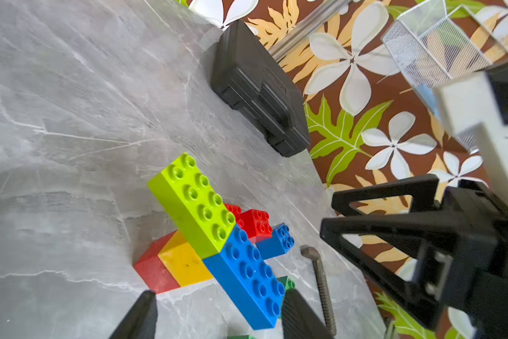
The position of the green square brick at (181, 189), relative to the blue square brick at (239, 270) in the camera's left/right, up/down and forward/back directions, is 3.8 cm to the left, 5.3 cm up and 0.9 cm back.
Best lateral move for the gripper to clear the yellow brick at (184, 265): right.
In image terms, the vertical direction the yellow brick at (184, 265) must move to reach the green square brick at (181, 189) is up.
